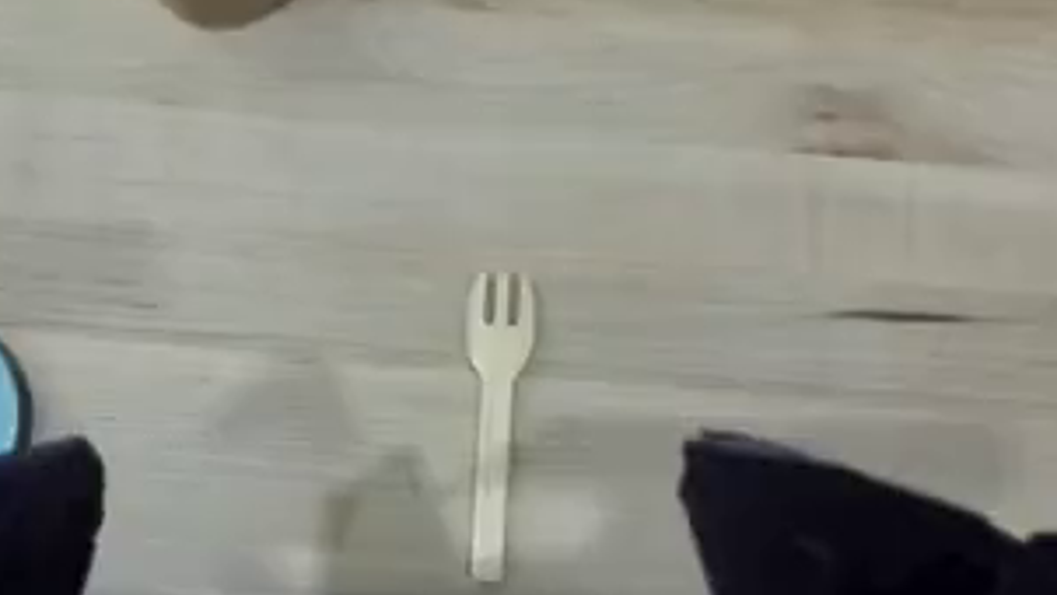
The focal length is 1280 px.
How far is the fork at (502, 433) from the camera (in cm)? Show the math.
Physical span ≈ 11.2 cm
Opposite edges: (502, 274), (502, 579)
Span in the image = 579 − 274 = 305 px
Depth = focal length × physical span ÷ span in the image = 1280 × 11.2 ÷ 305 = 47.0 cm
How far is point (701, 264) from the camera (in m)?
0.475
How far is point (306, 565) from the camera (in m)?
0.471
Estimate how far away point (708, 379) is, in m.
0.471
